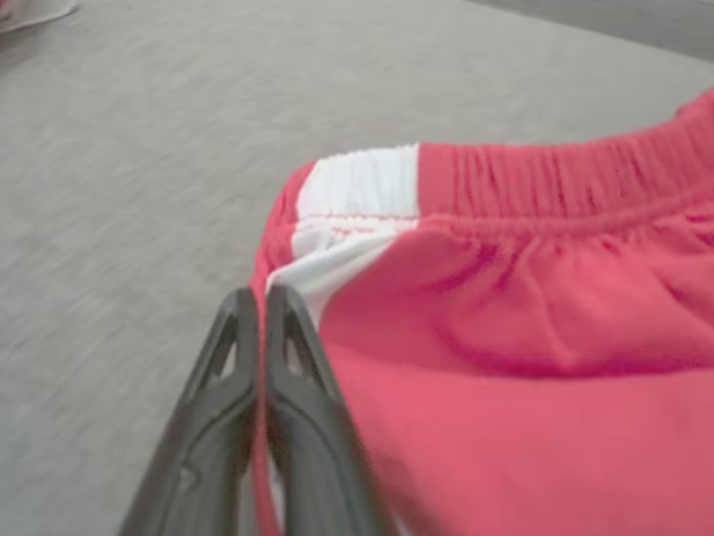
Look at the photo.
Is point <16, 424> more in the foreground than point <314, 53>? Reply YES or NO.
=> YES
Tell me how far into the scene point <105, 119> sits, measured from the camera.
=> 17.3 cm
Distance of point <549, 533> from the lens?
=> 10.4 cm
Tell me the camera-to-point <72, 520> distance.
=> 9.5 cm
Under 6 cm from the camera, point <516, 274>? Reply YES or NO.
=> NO
